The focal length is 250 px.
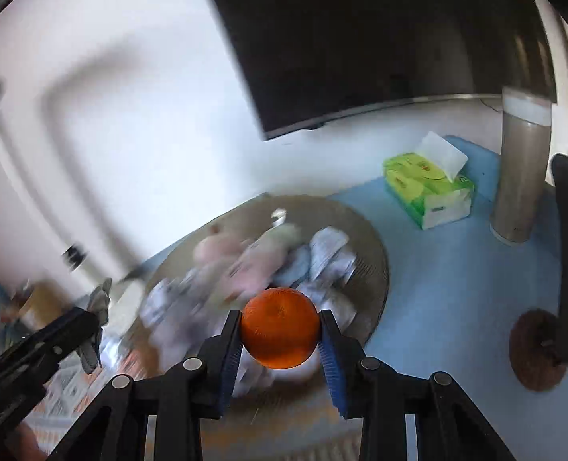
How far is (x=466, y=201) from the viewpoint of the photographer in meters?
0.27

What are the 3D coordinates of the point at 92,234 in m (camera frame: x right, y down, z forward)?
(-0.360, -0.002, 0.360)

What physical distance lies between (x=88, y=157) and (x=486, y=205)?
0.63 m

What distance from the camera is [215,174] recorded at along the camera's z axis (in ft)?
1.24

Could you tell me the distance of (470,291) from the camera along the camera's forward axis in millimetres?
195

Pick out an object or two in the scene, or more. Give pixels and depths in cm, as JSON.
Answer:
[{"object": "crumpled-paper-filled brown ribbed bowl", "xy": [375, 251], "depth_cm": 18.5}, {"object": "round orange fruit", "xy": [278, 327], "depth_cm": 9.5}]

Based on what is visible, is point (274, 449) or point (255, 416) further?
point (255, 416)

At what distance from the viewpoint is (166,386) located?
0.06 m

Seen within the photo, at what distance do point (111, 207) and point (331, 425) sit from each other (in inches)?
17.47

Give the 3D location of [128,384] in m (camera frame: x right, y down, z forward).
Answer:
(-0.050, 0.048, 0.056)

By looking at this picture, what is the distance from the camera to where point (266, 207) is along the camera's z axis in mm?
301

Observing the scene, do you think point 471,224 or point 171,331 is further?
point 471,224

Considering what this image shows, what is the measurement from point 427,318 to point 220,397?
0.684ft

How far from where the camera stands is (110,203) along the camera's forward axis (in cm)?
34.7

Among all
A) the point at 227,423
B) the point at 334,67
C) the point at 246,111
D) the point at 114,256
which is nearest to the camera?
the point at 227,423

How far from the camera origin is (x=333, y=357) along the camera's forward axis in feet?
0.26

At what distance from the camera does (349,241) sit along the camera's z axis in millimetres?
209

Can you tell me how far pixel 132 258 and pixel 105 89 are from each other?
1.036ft
